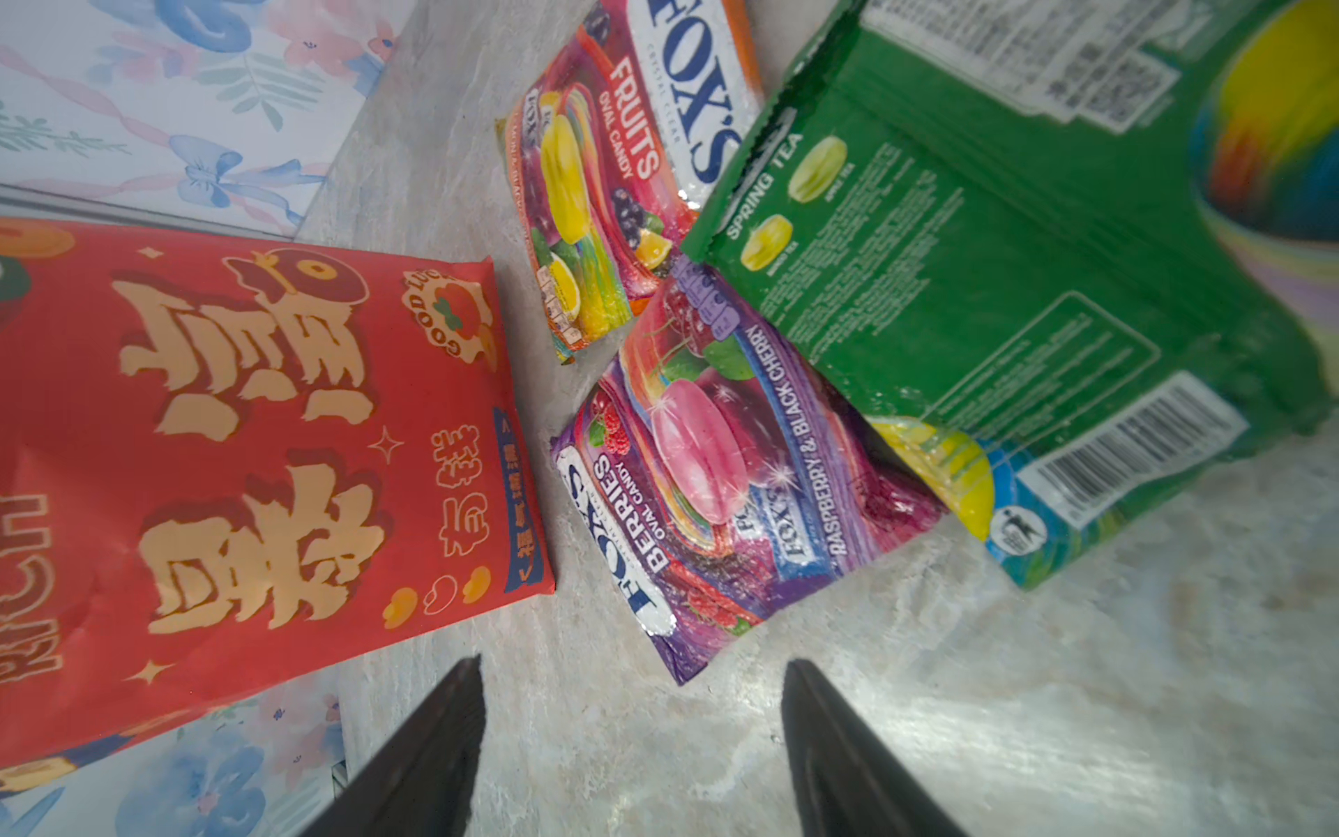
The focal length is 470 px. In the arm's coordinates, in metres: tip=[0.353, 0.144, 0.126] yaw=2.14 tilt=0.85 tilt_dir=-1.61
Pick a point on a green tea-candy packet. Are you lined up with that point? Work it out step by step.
Green tea-candy packet: at (978, 305)
Going straight down, the gripper lands at: (807, 569)
Gap right in the picture: about 0.048 m
Gap up in the picture: about 0.076 m
Picture right, in the arm's axes = (cos(yaw), sin(yaw)) = (cos(2.14), sin(2.14)) = (-0.539, 0.842)
Picture up, in the arm's axes = (-sin(yaw), cos(yaw)) = (-0.842, -0.539)
Move = gap right * picture right + gap up * picture up = 0.048 * (-0.539, 0.842) + 0.076 * (-0.842, -0.539) = (-0.090, -0.001) m
New position = tip + move = (0.353, 0.144) + (-0.090, -0.001) = (0.263, 0.143) m
Length of the move = sqrt((-0.090)^2 + (-0.001)^2) = 0.090 m
Lined up (within 0.02 m)? 0.090 >= 0.02, so no
